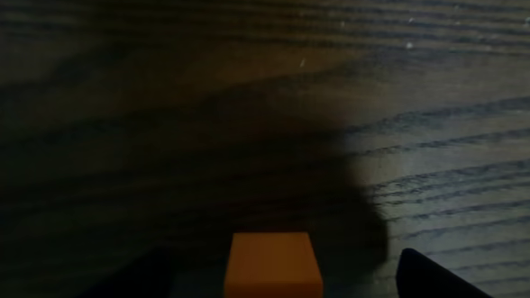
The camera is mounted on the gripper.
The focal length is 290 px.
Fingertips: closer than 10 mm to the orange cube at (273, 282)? No
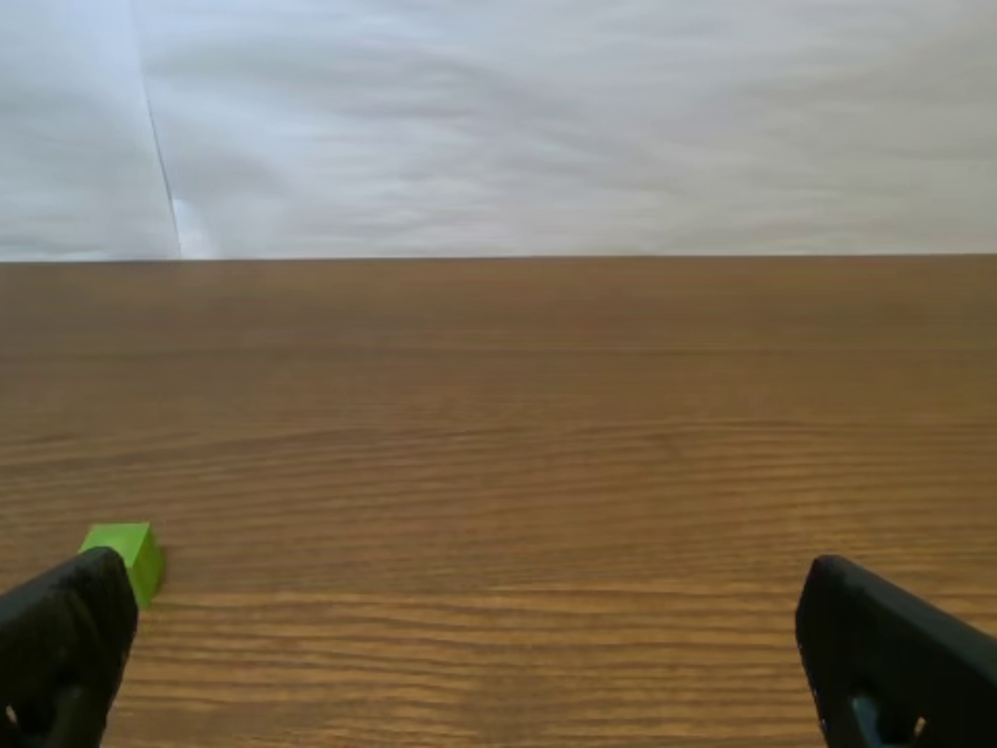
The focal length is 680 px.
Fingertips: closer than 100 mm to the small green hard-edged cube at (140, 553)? No
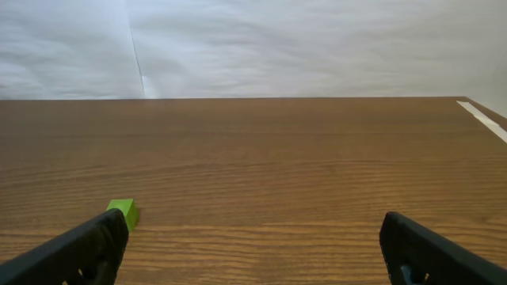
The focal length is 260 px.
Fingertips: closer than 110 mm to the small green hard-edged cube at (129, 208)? No
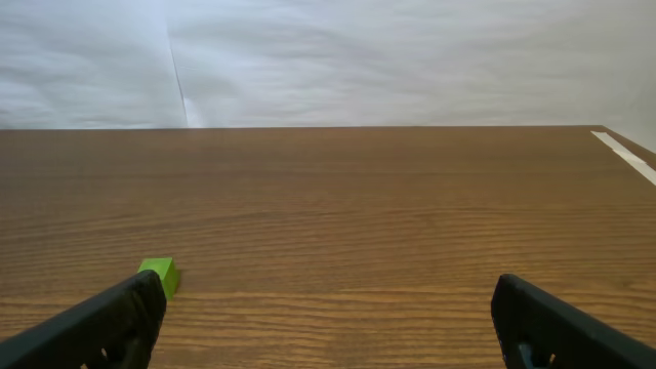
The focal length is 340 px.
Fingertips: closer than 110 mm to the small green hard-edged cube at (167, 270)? No
